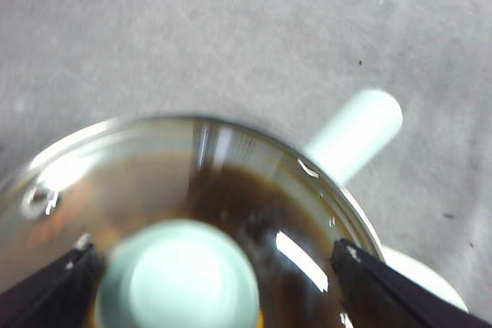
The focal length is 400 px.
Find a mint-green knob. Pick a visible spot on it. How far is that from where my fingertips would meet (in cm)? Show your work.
Where the fingertips would meet: at (218, 253), depth ≈ 12.3 cm
Mint-green knob: at (178, 294), depth ≈ 10.9 cm
Ahead = object depth - fingertip depth = 10.9 - 12.3 = -1.4 cm
Right of the fingertips ≈ -1.1 cm
Down from the fingertips ≈ 0.8 cm
Total distance = √(ahead² + right² + down²) = √((-1.4)² + (-1.1)² + 0.8²) = 2.0 cm
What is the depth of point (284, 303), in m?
0.16
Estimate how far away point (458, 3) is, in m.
0.44
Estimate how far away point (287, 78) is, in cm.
37.2
